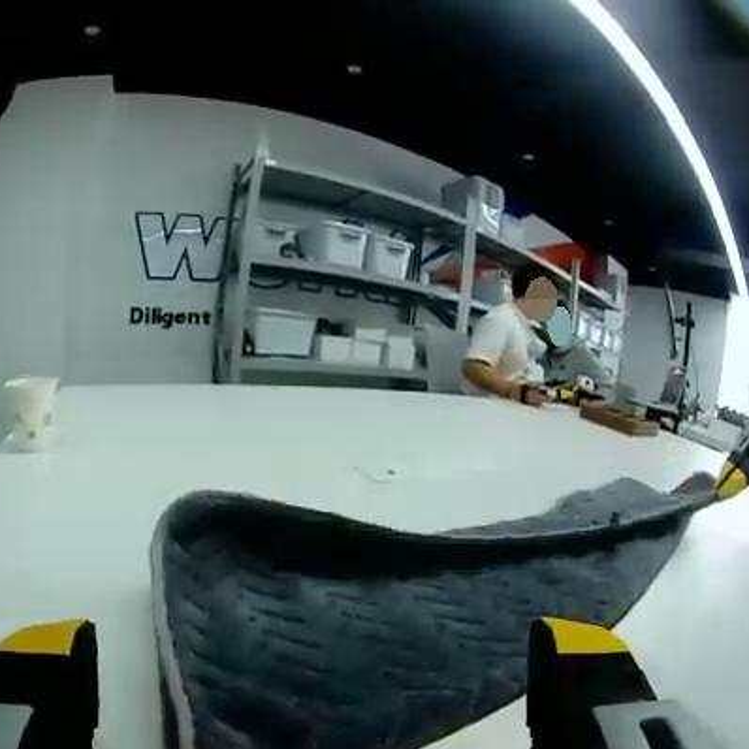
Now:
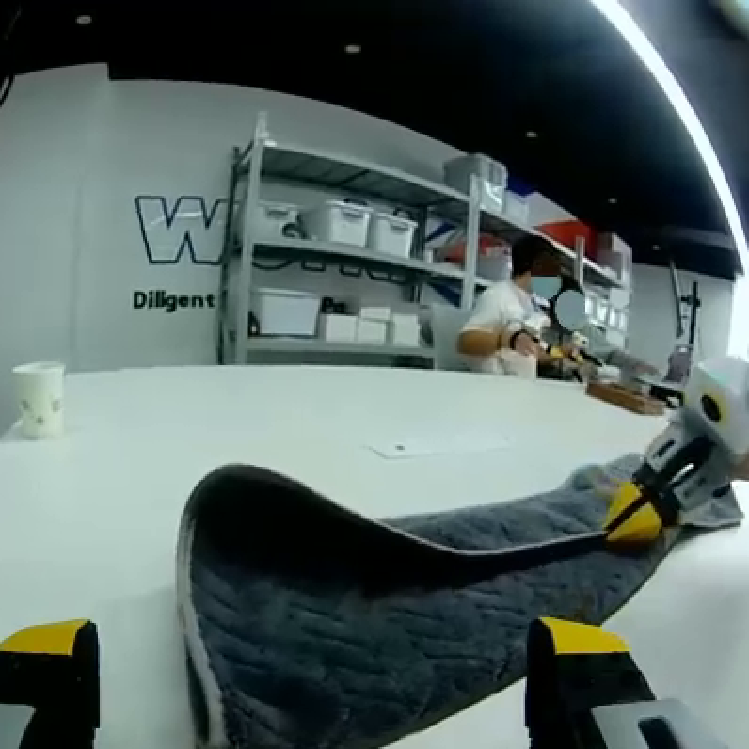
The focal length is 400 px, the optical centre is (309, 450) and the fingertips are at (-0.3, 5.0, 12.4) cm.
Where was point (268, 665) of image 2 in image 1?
[240, 690]
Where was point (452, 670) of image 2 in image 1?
[426, 702]
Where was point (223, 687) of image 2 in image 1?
[195, 711]
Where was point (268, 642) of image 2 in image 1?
[241, 668]
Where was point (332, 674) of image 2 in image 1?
[303, 702]
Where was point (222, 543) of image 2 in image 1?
[197, 569]
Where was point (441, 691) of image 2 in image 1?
[413, 722]
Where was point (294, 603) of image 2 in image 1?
[269, 629]
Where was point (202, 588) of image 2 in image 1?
[176, 613]
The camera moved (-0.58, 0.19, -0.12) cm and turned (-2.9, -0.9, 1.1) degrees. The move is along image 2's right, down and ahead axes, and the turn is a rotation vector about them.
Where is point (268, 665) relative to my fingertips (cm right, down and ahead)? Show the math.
Same point in image 1: (240, 690)
Lens distortion: too large to triangulate
Depth by eye ≈ 14.9 cm
Right of the camera ≈ -1.7 cm
Down from the camera ≈ 8.9 cm
From the fingertips = (right, down, depth) - fingertips = (-1.7, 8.9, 14.9) - (-0.3, 5.0, 12.4) = (-1.4, 3.9, 2.5) cm
Between the fingers? no
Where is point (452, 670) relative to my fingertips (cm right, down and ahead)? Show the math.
Same point in image 1: (426, 702)
Lens distortion: too large to triangulate
Depth by eye ≈ 14.8 cm
Right of the camera ≈ 6.3 cm
Down from the camera ≈ 9.7 cm
From the fingertips = (right, down, depth) - fingertips = (6.3, 9.7, 14.8) - (-0.3, 5.0, 12.4) = (6.6, 4.7, 2.4) cm
Between the fingers? no
